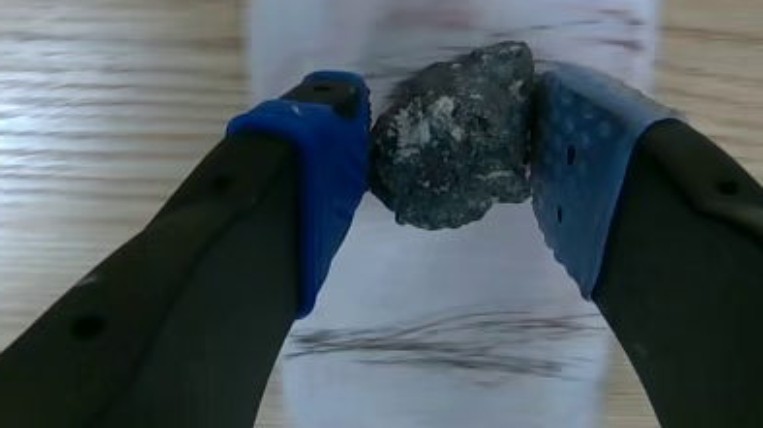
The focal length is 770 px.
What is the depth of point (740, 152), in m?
0.14
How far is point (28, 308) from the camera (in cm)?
16.6
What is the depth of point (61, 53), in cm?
13.9
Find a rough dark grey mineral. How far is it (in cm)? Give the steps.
Pixel: (450, 140)
Endpoints: (372, 134), (527, 134)
Size in pixels = 527 - 372 = 155 px
True size ≈ 2.7 cm
Distance from the camera = focal length * true size / size in pixels = 770 * 2.7 / 155 = 13.4 cm
